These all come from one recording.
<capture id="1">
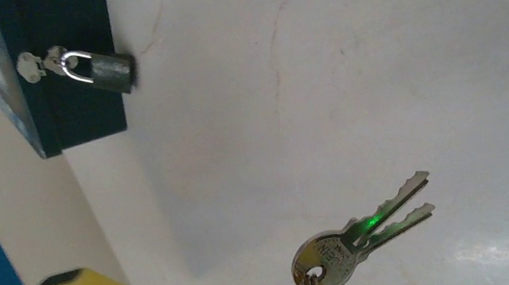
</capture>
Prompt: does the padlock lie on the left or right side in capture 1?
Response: Left

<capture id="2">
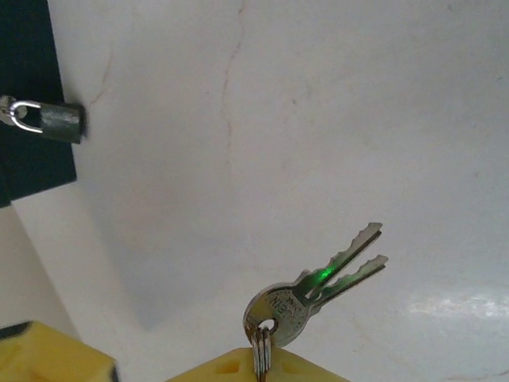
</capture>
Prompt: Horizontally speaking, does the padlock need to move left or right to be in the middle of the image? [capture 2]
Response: Right

